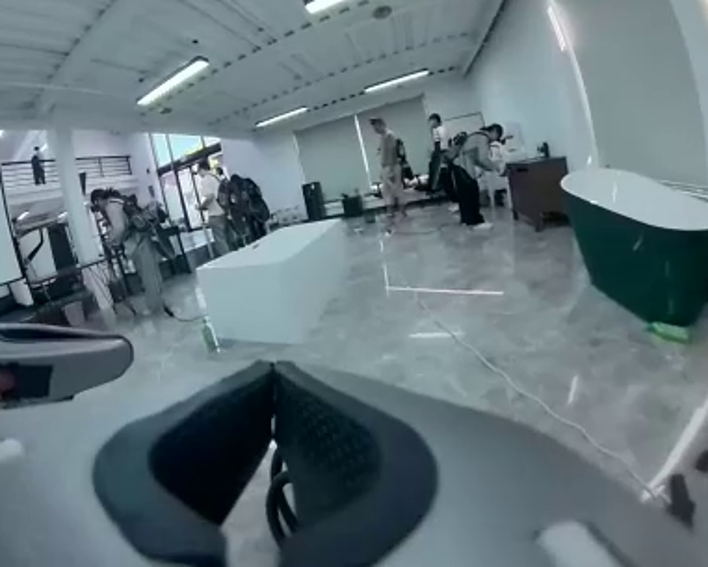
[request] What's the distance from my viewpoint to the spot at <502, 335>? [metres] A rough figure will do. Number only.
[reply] 1.6
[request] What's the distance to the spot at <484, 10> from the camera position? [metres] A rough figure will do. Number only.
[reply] 2.8
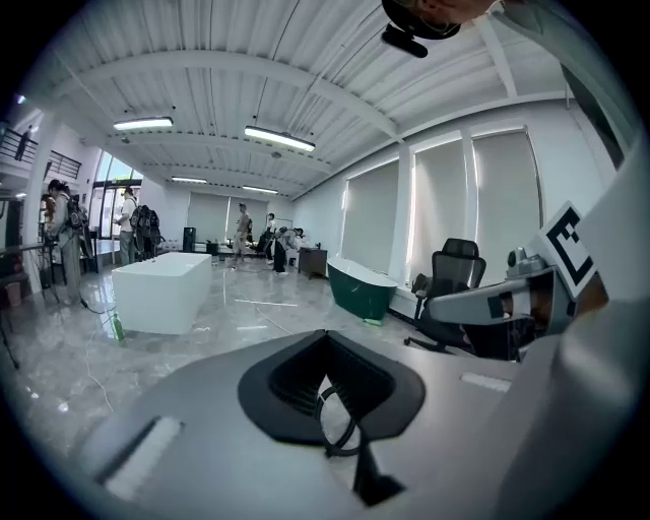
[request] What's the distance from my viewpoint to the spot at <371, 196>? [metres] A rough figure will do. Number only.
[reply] 2.9
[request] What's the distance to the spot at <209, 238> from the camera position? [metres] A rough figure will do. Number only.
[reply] 4.8
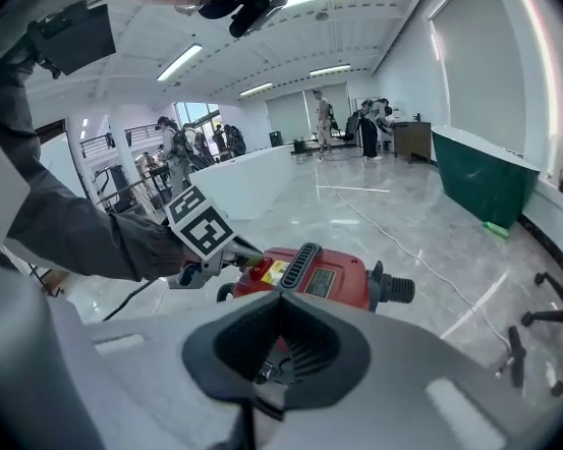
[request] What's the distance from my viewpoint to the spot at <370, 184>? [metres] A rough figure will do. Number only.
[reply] 1.7
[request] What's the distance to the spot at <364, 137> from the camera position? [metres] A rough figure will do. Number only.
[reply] 2.7
